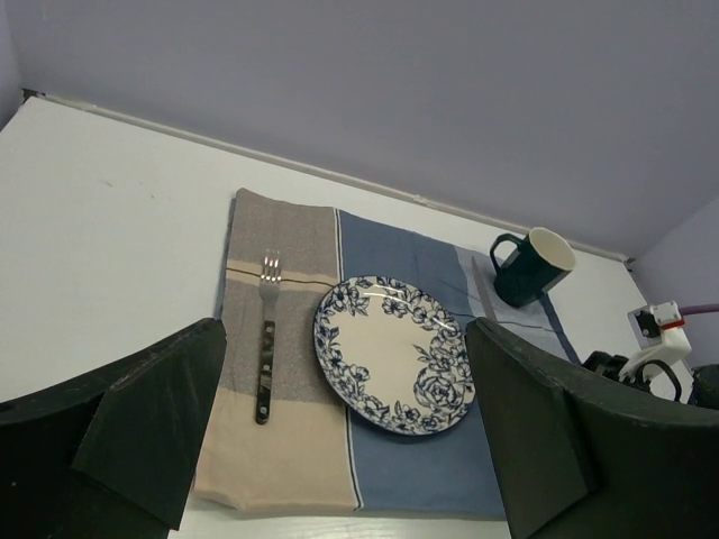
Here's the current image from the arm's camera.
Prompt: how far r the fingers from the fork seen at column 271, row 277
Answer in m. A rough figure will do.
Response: 0.40

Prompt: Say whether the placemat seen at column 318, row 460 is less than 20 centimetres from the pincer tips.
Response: no

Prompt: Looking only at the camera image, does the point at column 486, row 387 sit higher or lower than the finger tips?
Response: lower

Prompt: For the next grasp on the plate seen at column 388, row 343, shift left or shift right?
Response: right

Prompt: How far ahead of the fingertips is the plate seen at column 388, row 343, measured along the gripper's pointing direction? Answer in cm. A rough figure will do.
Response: 19

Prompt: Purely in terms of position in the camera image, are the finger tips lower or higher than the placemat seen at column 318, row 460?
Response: higher

